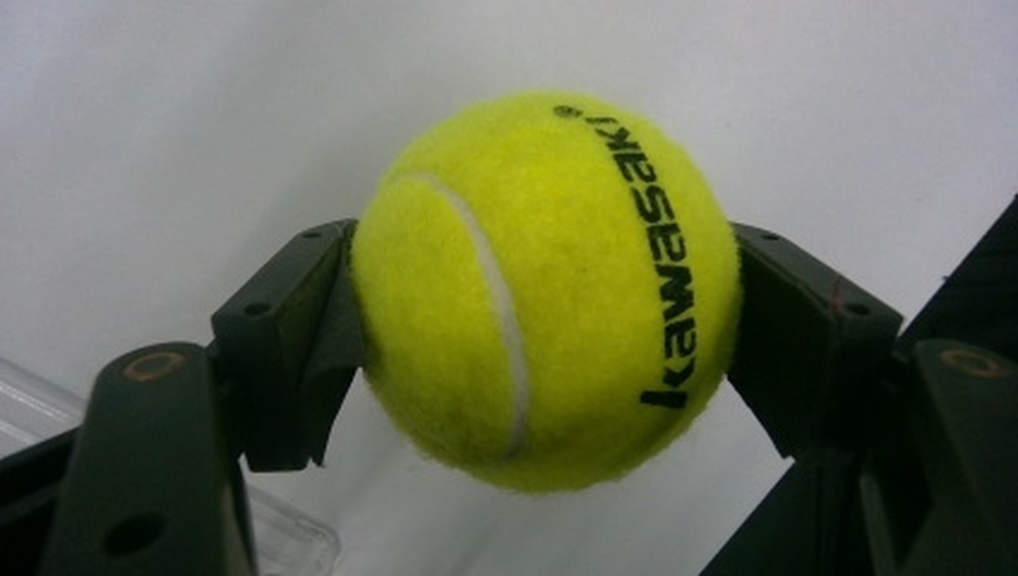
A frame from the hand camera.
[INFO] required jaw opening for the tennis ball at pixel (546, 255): 5.2cm
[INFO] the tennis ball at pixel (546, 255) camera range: 5.8cm
